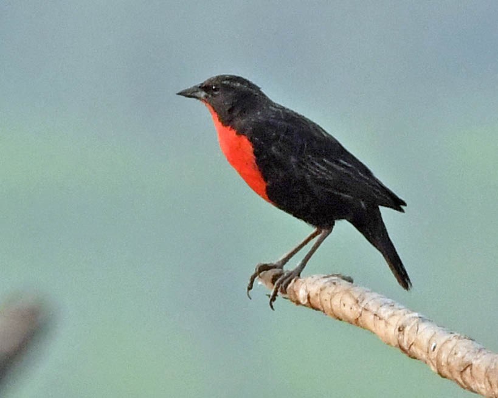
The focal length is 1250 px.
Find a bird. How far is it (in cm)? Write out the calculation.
Pixel: (297, 171)
Endpoints: (205, 80), (410, 286)
Apparent size = sqrt((410 - 205)**2 + (286 - 80)**2) = 291 px
Actual size ~ 16.3 cm
Distance = focal length * actual size / apparent size = 1250 * 16.3 / 291 = 70.0 cm
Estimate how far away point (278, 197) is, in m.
0.69
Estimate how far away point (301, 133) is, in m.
0.70
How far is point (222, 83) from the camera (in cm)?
70.8
